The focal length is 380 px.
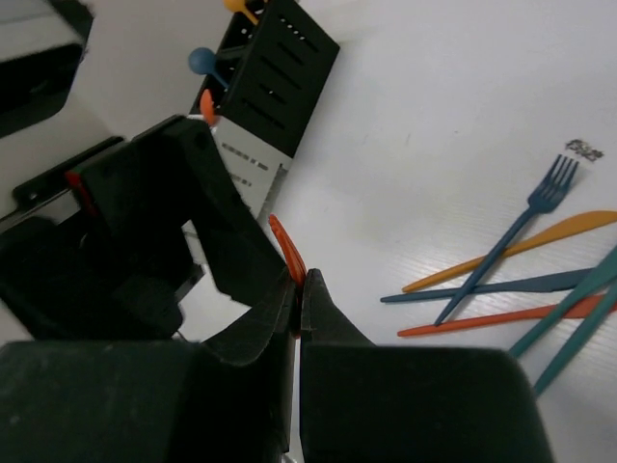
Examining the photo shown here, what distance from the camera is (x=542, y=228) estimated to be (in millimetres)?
310

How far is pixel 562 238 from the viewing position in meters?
0.30

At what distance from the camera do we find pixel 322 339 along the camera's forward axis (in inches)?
3.14

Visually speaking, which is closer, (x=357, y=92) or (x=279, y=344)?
(x=279, y=344)

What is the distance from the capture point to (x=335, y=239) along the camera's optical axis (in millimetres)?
460

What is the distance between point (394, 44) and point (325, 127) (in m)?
0.14

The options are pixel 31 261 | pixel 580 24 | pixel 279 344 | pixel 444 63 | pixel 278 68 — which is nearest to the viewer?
pixel 279 344

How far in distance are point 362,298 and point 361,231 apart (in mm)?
78

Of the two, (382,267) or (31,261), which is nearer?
(31,261)

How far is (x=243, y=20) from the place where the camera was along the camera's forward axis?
1.822 ft

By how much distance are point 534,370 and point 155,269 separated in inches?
10.90

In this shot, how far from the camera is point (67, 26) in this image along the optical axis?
11.9 centimetres

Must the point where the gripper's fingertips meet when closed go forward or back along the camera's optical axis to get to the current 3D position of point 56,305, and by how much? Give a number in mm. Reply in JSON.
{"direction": "back", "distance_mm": 29}

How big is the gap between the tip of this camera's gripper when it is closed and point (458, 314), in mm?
233

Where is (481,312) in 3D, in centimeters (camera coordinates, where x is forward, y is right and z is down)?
(32.2, 14.1, 7.1)

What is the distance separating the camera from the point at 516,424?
2.9cm

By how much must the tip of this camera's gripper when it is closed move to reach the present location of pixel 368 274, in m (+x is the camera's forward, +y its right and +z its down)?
(0.263, 0.062, 0.030)

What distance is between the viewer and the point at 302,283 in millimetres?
126

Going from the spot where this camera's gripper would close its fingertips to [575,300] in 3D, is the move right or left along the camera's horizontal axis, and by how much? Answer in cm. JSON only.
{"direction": "right", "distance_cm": 19.5}

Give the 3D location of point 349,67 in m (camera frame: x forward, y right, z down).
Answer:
(0.548, 0.047, -0.235)

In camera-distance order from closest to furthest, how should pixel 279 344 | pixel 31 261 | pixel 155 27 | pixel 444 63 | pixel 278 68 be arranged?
pixel 279 344
pixel 31 261
pixel 444 63
pixel 278 68
pixel 155 27

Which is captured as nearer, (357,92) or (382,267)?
(382,267)

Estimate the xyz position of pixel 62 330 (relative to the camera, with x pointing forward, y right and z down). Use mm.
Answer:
(121, -82, 33)

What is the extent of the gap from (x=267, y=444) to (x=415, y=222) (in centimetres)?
34.7

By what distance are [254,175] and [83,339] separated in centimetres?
42.2

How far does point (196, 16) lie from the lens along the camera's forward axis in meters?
0.69

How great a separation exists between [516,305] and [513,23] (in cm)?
29.1
